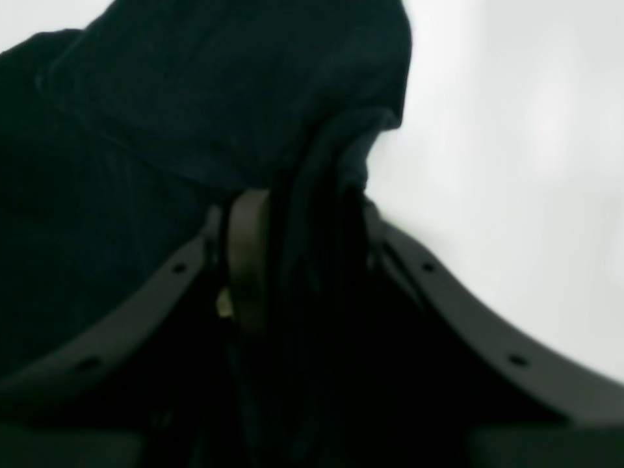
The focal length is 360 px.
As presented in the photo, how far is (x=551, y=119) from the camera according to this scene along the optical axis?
0.10m

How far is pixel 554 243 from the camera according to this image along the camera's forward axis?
96 mm

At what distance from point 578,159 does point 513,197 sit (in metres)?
0.02

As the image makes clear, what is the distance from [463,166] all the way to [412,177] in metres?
0.01

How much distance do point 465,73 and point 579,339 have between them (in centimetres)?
8.2

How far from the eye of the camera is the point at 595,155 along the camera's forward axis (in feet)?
0.31

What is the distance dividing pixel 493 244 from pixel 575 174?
27 millimetres

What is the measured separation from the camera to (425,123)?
0.376 ft

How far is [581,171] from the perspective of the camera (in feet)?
0.31

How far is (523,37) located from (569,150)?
0.125 ft

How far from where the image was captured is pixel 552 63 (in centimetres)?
10.3

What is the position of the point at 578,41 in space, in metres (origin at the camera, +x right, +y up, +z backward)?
(0.075, 0.054, -0.101)

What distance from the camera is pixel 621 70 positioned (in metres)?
0.10

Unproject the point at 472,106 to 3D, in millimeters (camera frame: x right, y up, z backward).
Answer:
(49, 39, -109)

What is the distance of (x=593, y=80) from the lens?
0.10 m

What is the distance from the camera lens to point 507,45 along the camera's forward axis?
0.11 metres

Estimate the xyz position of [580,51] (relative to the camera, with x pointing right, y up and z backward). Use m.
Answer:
(0.075, 0.051, -0.100)
